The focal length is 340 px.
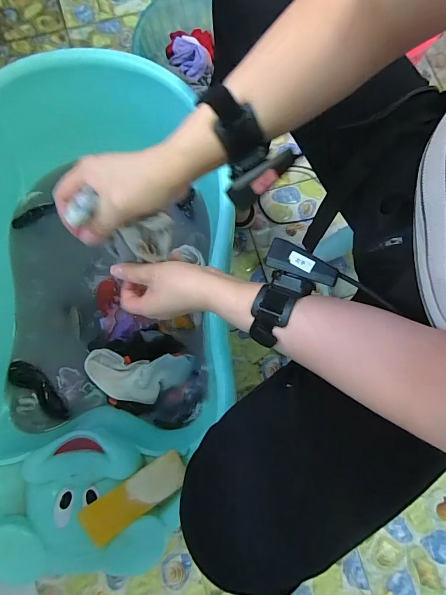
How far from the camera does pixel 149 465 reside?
493 millimetres

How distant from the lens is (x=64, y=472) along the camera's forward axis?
18.88 inches

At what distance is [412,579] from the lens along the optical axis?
2.062 feet

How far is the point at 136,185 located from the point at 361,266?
256 millimetres

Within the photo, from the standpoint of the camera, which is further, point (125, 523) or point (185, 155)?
point (125, 523)

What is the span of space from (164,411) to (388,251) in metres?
0.47

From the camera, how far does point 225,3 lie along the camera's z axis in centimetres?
42.9

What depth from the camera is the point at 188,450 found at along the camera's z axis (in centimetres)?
51.2

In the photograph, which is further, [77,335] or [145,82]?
[77,335]

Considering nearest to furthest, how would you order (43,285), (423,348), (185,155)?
1. (423,348)
2. (185,155)
3. (43,285)

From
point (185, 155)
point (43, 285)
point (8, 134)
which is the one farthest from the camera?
point (43, 285)

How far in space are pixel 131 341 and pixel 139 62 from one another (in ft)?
1.57

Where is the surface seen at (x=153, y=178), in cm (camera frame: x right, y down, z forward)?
(-5.9, -10.0, 28.4)

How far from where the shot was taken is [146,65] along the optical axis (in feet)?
1.85

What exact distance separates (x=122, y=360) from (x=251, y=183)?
1.367ft

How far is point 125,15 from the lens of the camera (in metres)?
0.88

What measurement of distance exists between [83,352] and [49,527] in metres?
0.27

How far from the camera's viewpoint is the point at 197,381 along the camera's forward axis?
0.63 meters

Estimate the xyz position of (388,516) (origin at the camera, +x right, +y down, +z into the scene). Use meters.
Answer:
(0.133, 0.176, 0.271)

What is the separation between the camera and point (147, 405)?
0.61 m

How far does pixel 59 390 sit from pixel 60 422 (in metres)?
0.06

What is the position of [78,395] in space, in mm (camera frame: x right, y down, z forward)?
(-264, 179, 618)

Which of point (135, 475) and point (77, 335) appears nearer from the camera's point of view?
point (135, 475)
